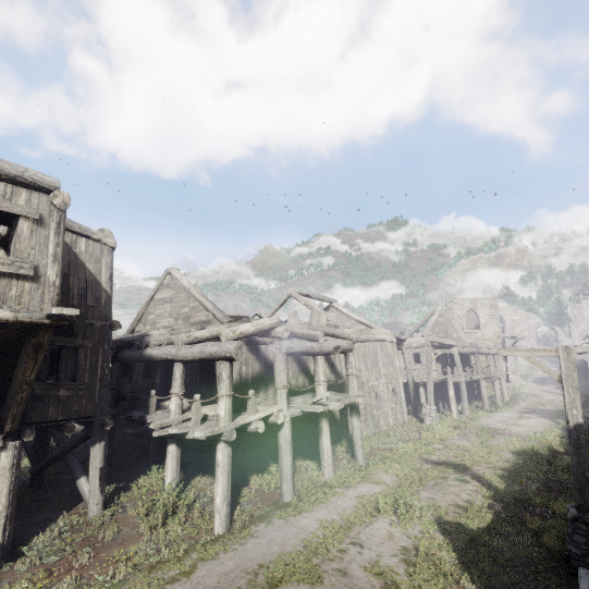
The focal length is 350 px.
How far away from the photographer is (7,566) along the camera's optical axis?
25.3ft

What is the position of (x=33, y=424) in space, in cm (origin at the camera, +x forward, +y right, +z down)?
(875, -670, 333)

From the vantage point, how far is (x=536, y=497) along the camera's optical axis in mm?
11168

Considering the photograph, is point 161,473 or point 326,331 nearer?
point 161,473

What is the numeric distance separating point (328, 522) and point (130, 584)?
188 inches

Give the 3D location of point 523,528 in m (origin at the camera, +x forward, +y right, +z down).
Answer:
(9.59, 6.07, 6.24)

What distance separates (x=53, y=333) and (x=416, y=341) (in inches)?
1068

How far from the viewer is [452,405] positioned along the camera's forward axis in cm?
2518

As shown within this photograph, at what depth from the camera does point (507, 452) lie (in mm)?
16019

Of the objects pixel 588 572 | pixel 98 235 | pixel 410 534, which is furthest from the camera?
pixel 98 235

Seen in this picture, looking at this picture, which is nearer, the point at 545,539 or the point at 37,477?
the point at 545,539

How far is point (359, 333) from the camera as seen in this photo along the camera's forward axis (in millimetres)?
20887

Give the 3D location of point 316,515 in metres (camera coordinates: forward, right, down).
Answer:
(9.58, 0.58, 6.01)

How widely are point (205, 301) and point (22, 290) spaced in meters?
8.11

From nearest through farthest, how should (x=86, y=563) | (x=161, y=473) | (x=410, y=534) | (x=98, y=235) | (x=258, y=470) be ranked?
(x=86, y=563)
(x=410, y=534)
(x=98, y=235)
(x=161, y=473)
(x=258, y=470)

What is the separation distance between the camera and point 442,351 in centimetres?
2207

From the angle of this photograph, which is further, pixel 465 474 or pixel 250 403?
pixel 465 474

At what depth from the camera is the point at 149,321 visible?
58.1 ft

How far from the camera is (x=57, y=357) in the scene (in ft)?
39.2

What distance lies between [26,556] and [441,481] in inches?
477

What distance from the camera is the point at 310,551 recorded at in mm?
8010

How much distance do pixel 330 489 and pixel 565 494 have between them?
25.1ft

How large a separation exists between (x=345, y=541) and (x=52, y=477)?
12007 millimetres
